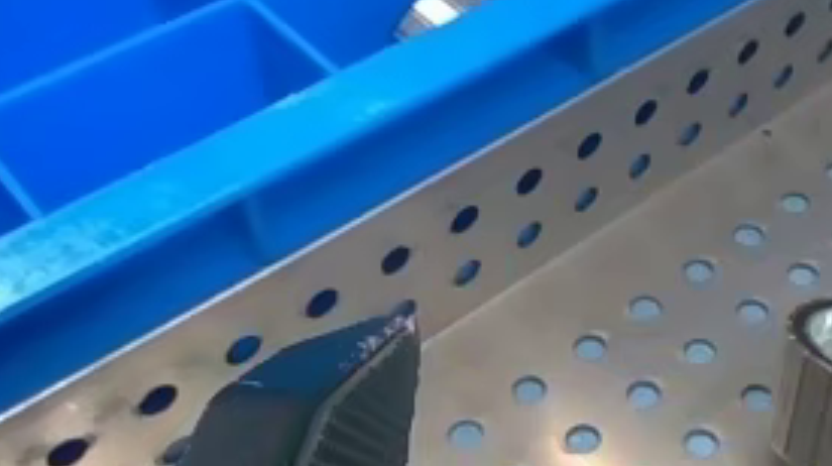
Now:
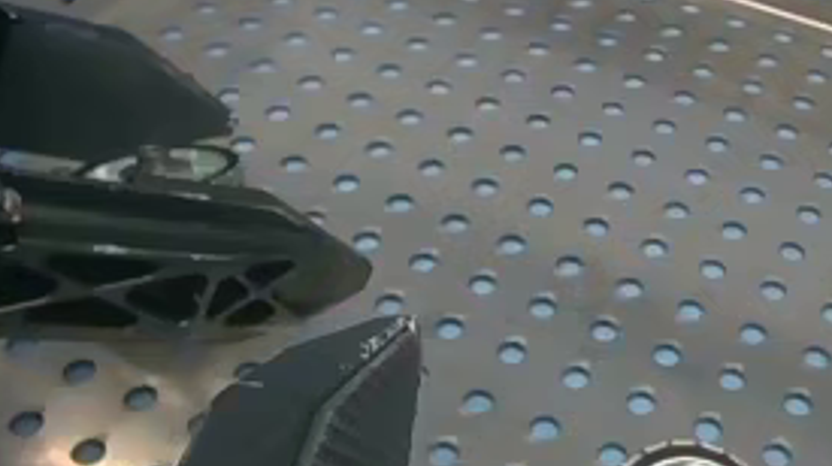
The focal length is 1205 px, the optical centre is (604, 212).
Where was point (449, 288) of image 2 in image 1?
out of view
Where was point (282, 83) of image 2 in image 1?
out of view
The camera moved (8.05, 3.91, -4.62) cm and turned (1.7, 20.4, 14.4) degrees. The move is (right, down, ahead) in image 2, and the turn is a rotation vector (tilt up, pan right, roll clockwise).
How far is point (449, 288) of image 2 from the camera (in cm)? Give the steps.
Same point in image 1: out of view, so can't triangulate
Depth by eye: about 28.7 cm
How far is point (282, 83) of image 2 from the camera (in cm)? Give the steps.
Same point in image 1: out of view, so can't triangulate
Depth by eye: about 33.6 cm
